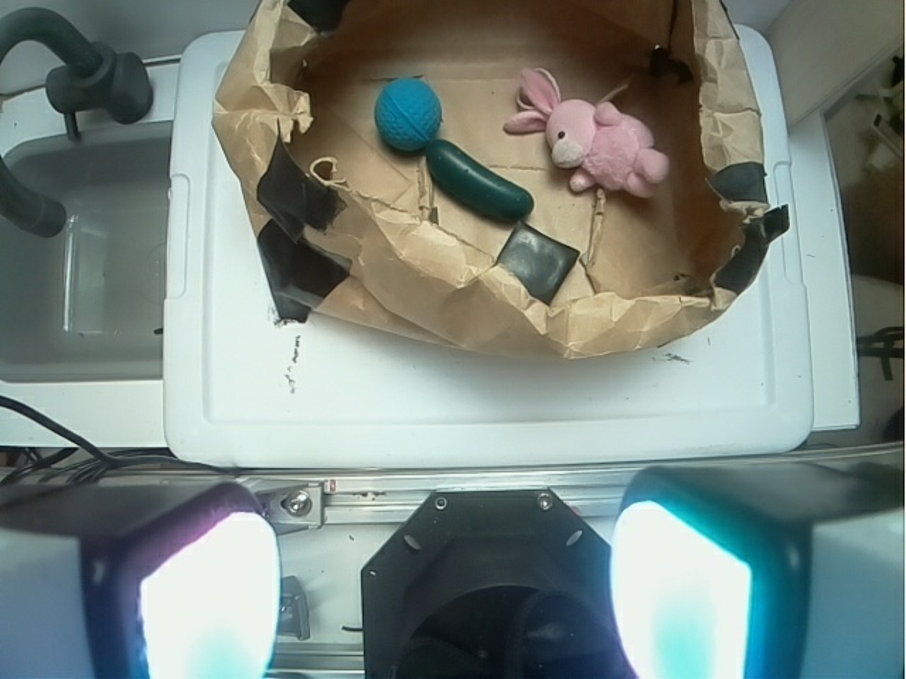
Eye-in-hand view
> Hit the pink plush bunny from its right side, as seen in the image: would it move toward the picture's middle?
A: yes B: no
A: yes
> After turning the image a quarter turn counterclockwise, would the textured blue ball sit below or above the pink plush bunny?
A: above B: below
B: below
